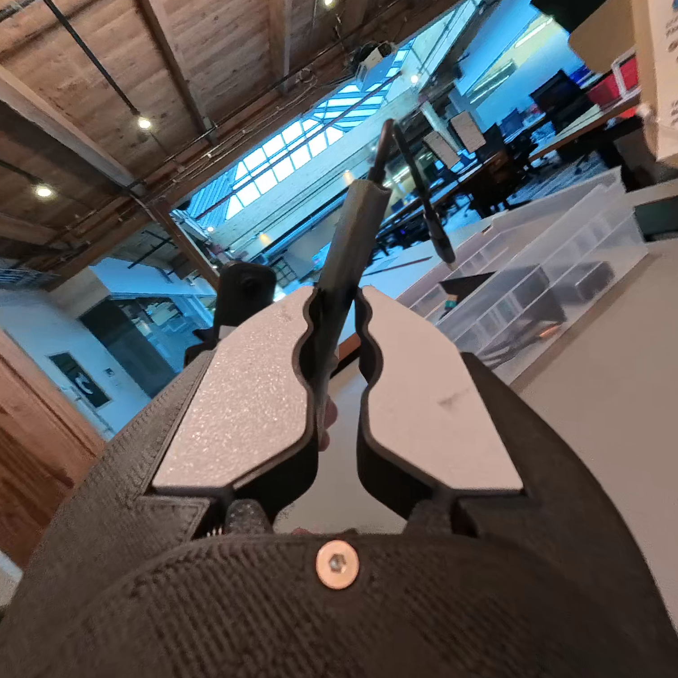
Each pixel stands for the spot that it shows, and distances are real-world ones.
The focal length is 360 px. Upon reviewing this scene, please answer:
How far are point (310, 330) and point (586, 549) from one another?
0.07 metres

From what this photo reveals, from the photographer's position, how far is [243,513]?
0.06m

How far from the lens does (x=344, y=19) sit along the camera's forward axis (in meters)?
4.61

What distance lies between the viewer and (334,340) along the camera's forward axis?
140mm

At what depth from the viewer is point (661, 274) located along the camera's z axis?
0.35m

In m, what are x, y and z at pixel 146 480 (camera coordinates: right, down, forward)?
(-0.034, 0.025, 0.067)

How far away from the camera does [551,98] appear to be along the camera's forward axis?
3.65 meters

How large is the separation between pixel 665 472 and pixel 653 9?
366mm

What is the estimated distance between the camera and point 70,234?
4.46 meters

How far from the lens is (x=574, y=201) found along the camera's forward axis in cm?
43.3

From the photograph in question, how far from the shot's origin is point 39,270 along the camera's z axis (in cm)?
444.7

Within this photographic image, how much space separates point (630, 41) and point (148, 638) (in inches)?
86.36

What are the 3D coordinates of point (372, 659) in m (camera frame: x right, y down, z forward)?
(0.004, 0.037, 0.045)

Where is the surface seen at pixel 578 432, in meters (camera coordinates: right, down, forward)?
(0.173, 0.065, 0.269)

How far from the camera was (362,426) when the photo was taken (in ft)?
0.25
